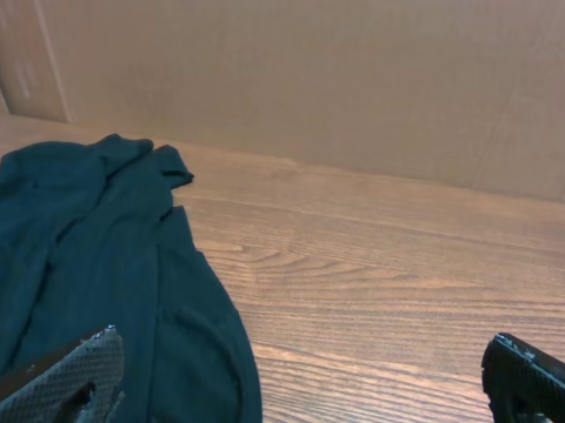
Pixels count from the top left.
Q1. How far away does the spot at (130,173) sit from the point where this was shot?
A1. 46.3 centimetres

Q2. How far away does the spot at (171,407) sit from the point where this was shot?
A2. 24.7 centimetres

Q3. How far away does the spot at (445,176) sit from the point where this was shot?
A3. 59.6 centimetres

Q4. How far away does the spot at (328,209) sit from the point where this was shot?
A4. 48.8 centimetres

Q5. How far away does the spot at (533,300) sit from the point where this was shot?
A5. 37.2 centimetres

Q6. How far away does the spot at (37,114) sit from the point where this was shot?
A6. 64.4 centimetres

